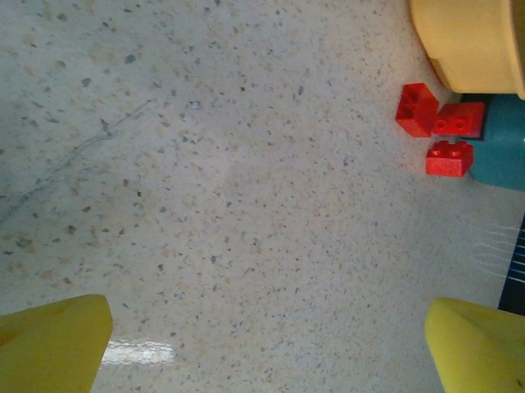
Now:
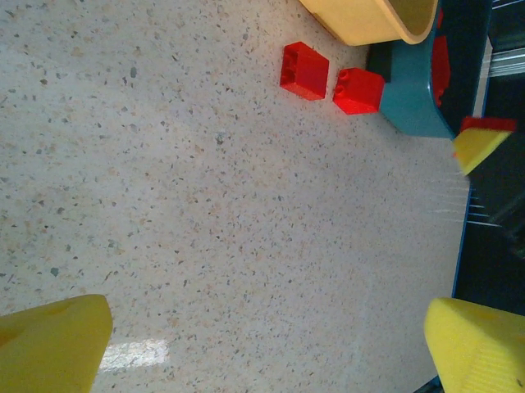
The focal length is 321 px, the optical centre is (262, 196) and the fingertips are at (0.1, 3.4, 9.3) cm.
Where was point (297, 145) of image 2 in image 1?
[397, 176]
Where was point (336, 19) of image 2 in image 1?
[455, 66]
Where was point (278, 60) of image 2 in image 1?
[398, 97]
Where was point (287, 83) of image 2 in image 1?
[403, 118]
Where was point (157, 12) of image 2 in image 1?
[325, 41]
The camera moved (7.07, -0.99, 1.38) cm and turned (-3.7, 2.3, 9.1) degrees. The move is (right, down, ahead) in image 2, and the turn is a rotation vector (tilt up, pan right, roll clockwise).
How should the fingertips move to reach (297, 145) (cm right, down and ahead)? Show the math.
Match in image 1: (397, 176)
Lens distortion: small
With the camera's turn undone = (397, 176) rotated by (3.7, -2.3, -9.1) degrees = (377, 136)
Parallax in x = 377 - 297 = 80 px
Pixels from centre = 377 - 262 = 115 px
Depth = (focal length * move right - pixels from centre * move ahead) / parallax = (321 * 7.07 - 115 * 1.38) / 80 = (2269.47 - 158.7) / 80 = 2110.77 / 80 = 26.4 cm
Right of the camera = (x - centre x) * depth / focal length = (297 - 262) * 26.4 / 321 = 2.9 cm
Down from the camera = (y - centre y) * depth / focal length = (145 - 196) * 26.4 / 321 = -4.2 cm
Offset = (right, down, depth) - fingertips = (2.9, -4.2, 26.4) - (0.1, 3.4, 9.3) = (2.8, -7.6, 17.1) cm
Between the fingers? no
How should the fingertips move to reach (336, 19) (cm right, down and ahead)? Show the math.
Match in image 1: (455, 66)
Lens distortion: small
With the camera's turn undone = (455, 66) rotated by (3.7, -2.3, -9.1) degrees = (419, 16)
Parallax in x = 419 - 336 = 83 px
Pixels from centre = 419 - 262 = 157 px
Depth = (focal length * move right - pixels from centre * move ahead) / parallax = (321 * 7.07 - 157 * 1.38) / 83 = (2269.47 - 216.66) / 83 = 2052.81 / 83 = 24.7 cm
Right of the camera ≈ 5.8 cm
Down from the camera ≈ -13.8 cm
Offset = (right, down, depth) - fingertips = (5.8, -13.8, 24.7) - (0.1, 3.4, 9.3) = (5.7, -17.2, 15.4) cm
Between the fingers? no
